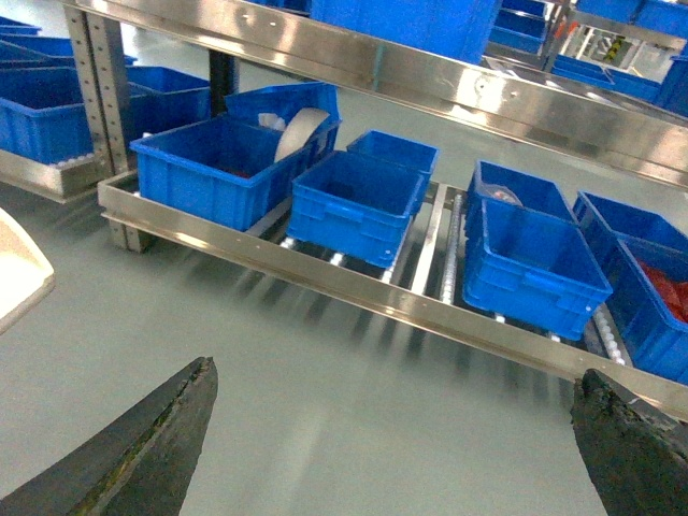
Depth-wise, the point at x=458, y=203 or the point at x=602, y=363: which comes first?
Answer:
Depth-wise, of the point at x=458, y=203 and the point at x=602, y=363, the nearer is the point at x=602, y=363.
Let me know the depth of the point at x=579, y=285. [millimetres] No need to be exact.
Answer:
As far as I can tell, the point at x=579, y=285 is 1017 mm from the camera.
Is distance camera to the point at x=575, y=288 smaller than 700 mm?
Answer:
No.
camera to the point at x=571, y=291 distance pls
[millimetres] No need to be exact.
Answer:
The point at x=571, y=291 is at a depth of 1023 mm.
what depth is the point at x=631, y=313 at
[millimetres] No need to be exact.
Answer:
The scene depth at the point at x=631, y=313 is 1157 mm.
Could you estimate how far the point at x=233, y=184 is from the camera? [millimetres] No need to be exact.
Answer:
From the lens, the point at x=233, y=184 is about 1102 mm away.
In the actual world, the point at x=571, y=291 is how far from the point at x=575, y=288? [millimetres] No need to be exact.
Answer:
Measured in 3D, the distance from the point at x=571, y=291 to the point at x=575, y=288 is 12 mm.
